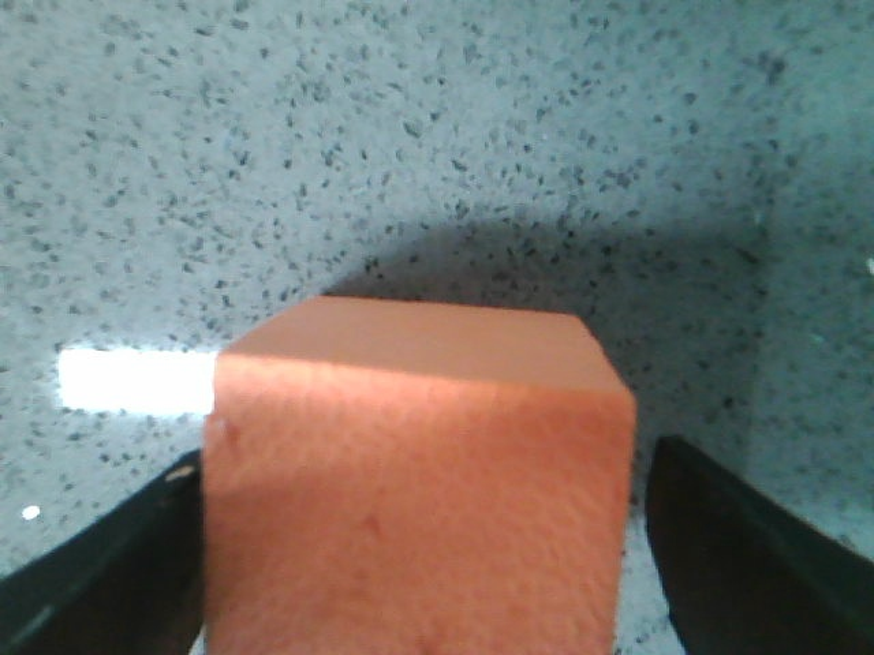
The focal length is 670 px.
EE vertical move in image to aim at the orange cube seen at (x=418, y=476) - up
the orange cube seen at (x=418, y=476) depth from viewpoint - 9 cm
